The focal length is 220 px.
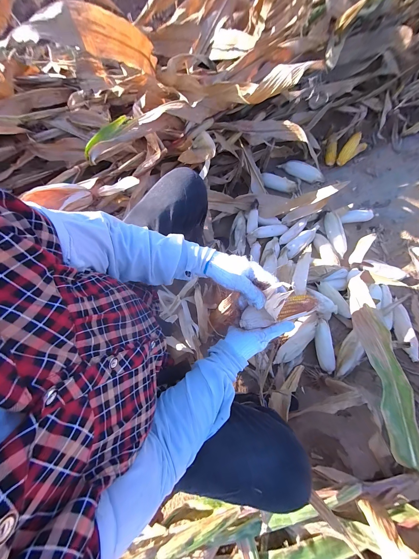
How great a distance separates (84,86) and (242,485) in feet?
3.77

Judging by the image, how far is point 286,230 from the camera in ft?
3.28

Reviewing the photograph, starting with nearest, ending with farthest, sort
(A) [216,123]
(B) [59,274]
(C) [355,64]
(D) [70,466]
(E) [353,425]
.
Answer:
(D) [70,466], (B) [59,274], (E) [353,425], (A) [216,123], (C) [355,64]

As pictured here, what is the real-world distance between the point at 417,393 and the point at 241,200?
95.4 cm

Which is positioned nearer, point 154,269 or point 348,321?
point 154,269

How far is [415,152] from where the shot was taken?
1136mm

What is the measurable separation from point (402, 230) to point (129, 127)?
4.027ft

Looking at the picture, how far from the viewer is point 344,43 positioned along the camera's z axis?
93.0 cm

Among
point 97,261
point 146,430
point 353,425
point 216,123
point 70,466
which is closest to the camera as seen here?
point 70,466

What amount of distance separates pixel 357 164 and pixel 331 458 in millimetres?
1290

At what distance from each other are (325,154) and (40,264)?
1.31 meters

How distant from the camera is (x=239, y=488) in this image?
341 millimetres

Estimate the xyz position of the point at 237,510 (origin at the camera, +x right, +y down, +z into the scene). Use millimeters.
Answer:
(67, 547, 518)

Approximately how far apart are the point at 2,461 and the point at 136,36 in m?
0.89

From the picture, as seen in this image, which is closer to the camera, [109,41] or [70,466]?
[70,466]

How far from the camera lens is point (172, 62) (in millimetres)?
761

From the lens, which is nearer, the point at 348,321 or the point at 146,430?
the point at 146,430

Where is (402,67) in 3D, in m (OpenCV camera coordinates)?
(0.929, -1.022, 1.056)

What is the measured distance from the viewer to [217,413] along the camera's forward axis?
1.268 feet

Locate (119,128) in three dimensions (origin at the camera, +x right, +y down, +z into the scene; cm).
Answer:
(-27.8, -46.7, 67.8)

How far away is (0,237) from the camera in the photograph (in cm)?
18.3

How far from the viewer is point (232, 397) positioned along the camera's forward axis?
15.96 inches

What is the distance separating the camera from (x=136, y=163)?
795 mm
